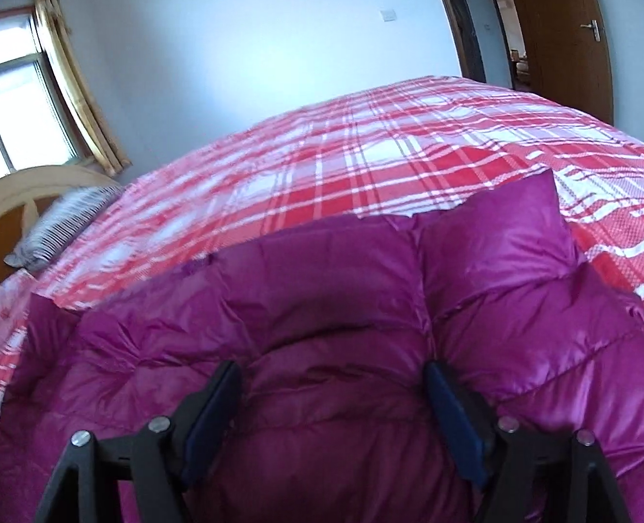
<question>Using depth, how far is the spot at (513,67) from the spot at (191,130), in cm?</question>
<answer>394.0</answer>
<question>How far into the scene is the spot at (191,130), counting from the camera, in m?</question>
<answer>1.968</answer>
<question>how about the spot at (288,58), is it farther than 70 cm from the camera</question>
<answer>yes</answer>
